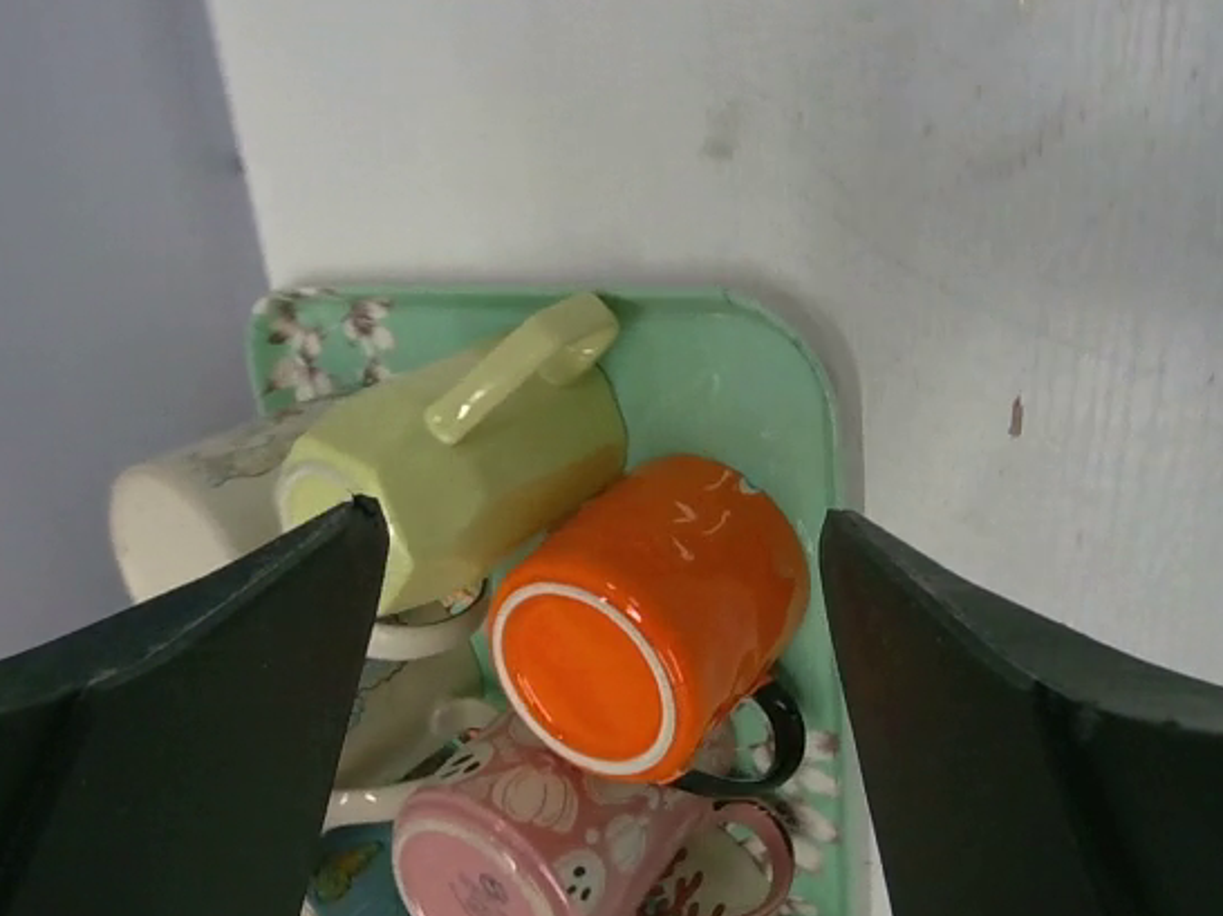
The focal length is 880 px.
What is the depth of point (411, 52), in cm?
34.4
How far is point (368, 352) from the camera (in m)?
0.412
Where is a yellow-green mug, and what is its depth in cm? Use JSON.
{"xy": [478, 462], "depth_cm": 28.6}
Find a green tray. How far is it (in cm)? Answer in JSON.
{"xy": [778, 359], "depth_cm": 30.1}
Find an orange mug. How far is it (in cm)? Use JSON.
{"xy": [657, 610], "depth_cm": 26.3}
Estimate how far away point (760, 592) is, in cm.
29.4
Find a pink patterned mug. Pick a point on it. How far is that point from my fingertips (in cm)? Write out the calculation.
Where the fingertips would meet: pixel (597, 528), depth ≈ 14.9 cm
Pink patterned mug: pixel (567, 843), depth ≈ 28.9 cm
Ahead = object depth - fingertip depth = 28.9 - 14.9 = 14.0 cm
Right of the fingertips ≈ -1.5 cm
Down from the fingertips ≈ 12.0 cm
Total distance = √(ahead² + right² + down²) = √(14.0² + (-1.5)² + 12.0²) = 18.5 cm
